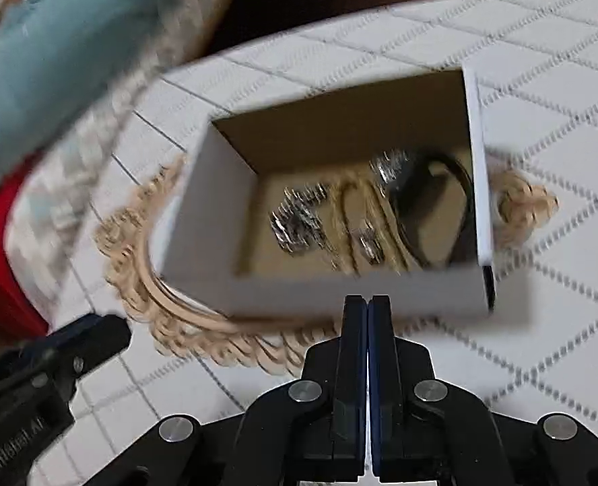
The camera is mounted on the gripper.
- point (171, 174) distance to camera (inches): 15.0
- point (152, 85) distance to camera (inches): 19.6
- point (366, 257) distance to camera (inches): 9.8
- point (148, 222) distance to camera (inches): 14.4
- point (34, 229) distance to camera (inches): 17.1
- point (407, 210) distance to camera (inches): 9.5
